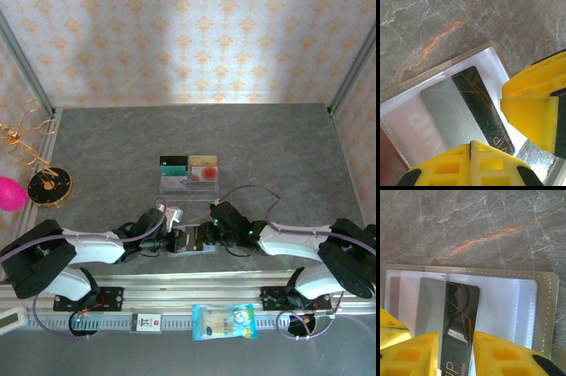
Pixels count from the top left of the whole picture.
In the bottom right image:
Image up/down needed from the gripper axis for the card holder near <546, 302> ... up
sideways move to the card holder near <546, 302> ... right by 5 cm
